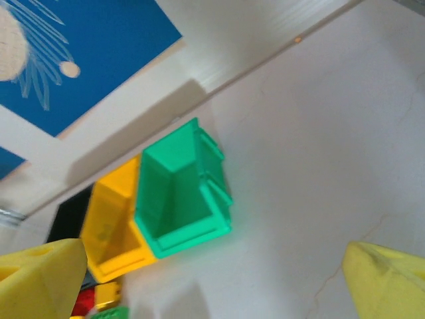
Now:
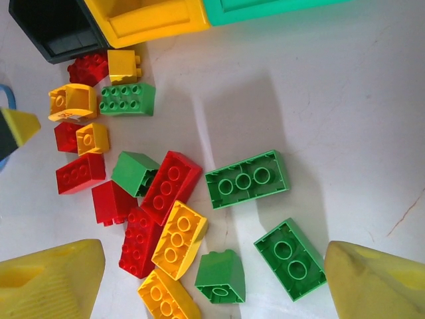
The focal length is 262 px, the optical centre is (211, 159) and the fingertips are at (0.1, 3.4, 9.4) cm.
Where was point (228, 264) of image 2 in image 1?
out of view
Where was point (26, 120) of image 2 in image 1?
out of view
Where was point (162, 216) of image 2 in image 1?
out of view
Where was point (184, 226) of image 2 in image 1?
out of view
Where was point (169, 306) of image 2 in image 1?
out of view
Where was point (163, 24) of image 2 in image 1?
[130, 263]
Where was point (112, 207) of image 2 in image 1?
out of view
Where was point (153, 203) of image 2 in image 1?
out of view
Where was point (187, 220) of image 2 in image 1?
out of view
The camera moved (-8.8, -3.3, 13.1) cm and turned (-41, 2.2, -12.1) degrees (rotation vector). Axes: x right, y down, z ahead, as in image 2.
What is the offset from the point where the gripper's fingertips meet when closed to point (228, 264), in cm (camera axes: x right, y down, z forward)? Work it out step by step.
Same point in image 1: out of view, so can't triangulate
Estimated depth ≈ 21.2 cm
Right of the camera = (x - centre x) × depth / focal length = (228 - 211) × 21.2 / 262 = 1.4 cm
Down from the camera = (y - centre y) × depth / focal length = (264 - 159) × 21.2 / 262 = 8.5 cm
Offset = (right, down, depth) - fingertips = (1.4, 8.5, 21.2) - (0.1, 3.4, 9.4) = (1.3, 5.1, 11.8) cm
Is that point where the fingertips would close? no
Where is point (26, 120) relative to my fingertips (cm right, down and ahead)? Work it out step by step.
Same point in image 1: out of view, so can't triangulate
Estimated depth ≈ 23.5 cm
Right of the camera ≈ -16.8 cm
Down from the camera ≈ -3.5 cm
Offset = (right, down, depth) - fingertips = (-16.8, -3.5, 23.5) - (0.1, 3.4, 9.4) = (-16.9, -6.9, 14.1) cm
Is that point where the fingertips would close? no
